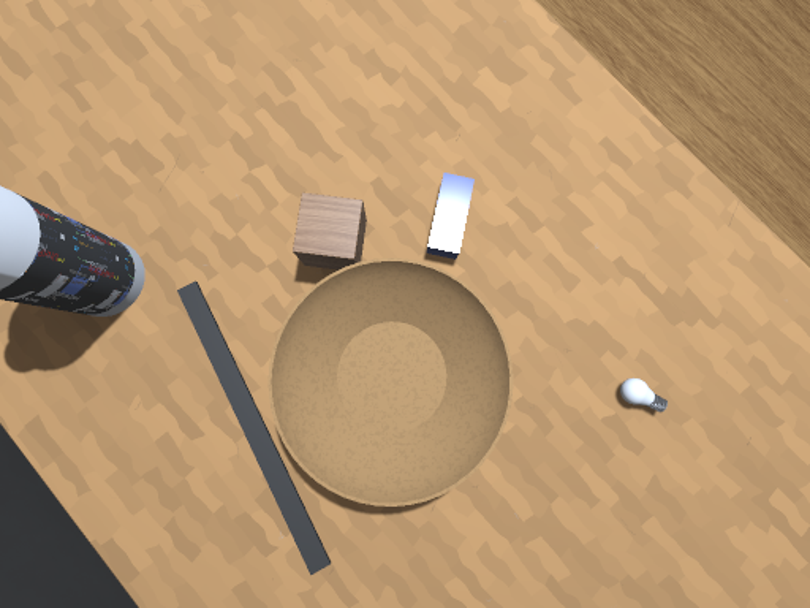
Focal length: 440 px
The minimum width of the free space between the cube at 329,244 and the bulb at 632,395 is 238 millimetres.
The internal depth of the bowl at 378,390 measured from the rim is 47 millimetres.
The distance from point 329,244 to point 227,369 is 136 millimetres.
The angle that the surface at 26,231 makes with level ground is 90°.
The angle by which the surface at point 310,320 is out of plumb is 39°.
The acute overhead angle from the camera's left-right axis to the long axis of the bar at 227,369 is 62°.
